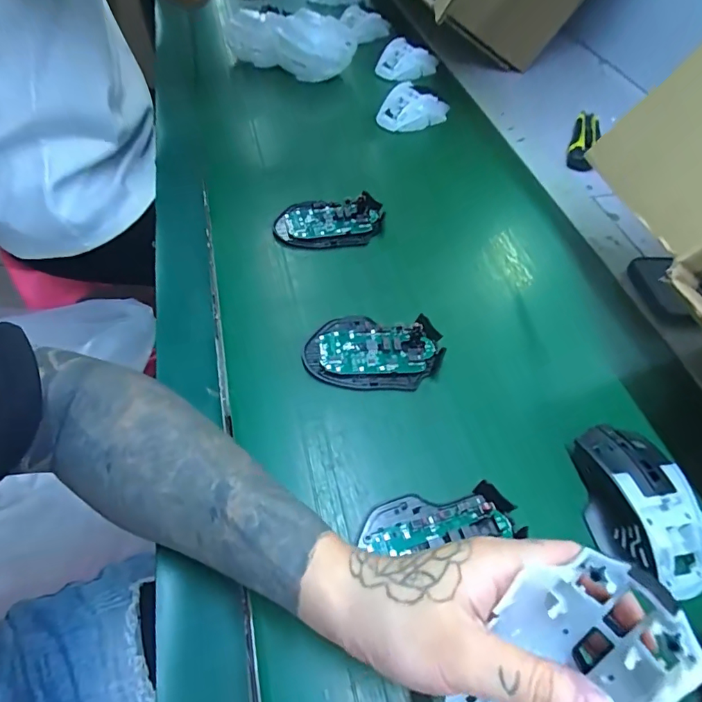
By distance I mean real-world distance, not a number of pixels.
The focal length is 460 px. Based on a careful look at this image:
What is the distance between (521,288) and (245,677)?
40.2cm

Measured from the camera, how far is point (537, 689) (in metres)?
0.180

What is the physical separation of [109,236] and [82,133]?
147mm

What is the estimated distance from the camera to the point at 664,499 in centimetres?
30.6

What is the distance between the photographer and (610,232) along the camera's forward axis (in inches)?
20.64

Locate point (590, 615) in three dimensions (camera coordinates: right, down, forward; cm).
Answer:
(10.8, 11.9, 20.6)

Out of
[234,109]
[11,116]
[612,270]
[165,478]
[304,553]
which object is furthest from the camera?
[234,109]

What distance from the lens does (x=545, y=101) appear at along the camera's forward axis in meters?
0.703

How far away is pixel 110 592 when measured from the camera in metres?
0.426

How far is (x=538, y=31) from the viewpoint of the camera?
2.375 ft

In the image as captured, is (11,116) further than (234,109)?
No

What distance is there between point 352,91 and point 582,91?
366 millimetres

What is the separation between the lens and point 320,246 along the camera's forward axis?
18.86 inches

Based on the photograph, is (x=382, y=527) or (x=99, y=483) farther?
(x=382, y=527)

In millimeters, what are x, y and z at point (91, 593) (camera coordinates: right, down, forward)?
(-240, 224, 425)

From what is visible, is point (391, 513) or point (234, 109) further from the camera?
point (234, 109)

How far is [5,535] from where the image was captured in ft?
1.445

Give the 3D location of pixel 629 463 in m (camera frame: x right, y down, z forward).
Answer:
(0.196, 0.079, 0.323)

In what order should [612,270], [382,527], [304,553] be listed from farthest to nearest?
[612,270] → [382,527] → [304,553]

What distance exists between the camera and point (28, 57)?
565 millimetres

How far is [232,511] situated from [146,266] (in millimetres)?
631

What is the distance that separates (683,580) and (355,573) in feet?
0.755

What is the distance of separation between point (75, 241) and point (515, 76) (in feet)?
2.470
